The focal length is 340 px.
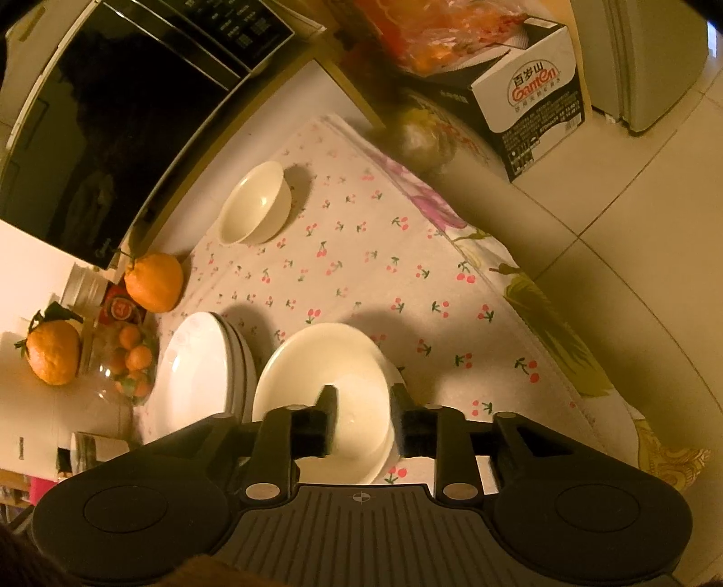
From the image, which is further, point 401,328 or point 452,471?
point 401,328

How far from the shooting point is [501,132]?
0.47 metres

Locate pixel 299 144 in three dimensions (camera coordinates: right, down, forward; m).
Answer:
(-0.086, -0.228, 0.418)

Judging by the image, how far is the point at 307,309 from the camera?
12.14 inches

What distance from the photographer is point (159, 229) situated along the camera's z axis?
0.47 meters

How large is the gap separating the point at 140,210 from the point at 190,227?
4.46 inches

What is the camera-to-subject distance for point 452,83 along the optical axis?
415 millimetres

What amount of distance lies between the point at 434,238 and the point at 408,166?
1.532 ft

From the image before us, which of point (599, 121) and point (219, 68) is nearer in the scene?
point (219, 68)

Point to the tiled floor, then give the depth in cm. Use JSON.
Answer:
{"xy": [633, 226], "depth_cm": 41.6}

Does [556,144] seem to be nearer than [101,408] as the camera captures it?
No

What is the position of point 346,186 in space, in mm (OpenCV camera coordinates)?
(-16, -128, 330)

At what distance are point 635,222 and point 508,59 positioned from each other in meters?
0.34

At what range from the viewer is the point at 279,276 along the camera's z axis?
1.135 feet

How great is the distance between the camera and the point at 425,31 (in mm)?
386

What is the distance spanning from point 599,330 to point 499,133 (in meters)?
0.35

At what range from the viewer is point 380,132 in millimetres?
531

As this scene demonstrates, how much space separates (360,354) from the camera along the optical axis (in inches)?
7.58
